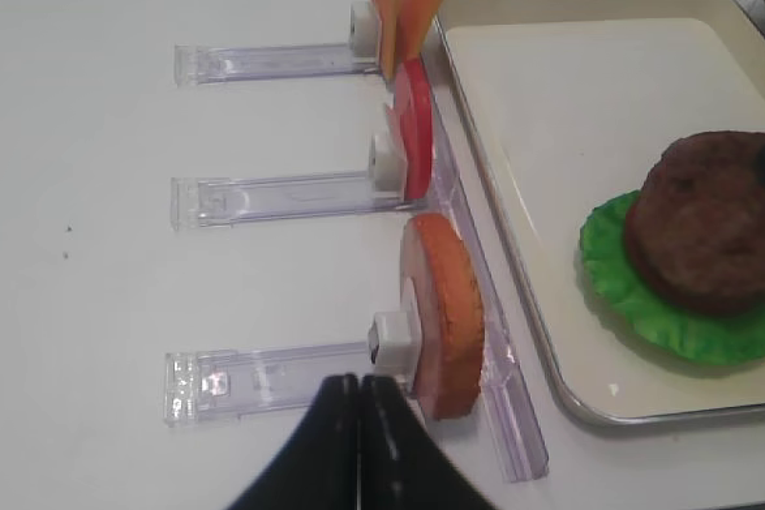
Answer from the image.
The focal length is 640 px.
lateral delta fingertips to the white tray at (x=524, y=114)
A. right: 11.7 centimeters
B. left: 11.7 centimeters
A.
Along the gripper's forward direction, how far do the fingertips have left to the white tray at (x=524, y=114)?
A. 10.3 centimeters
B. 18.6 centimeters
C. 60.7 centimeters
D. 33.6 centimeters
D.
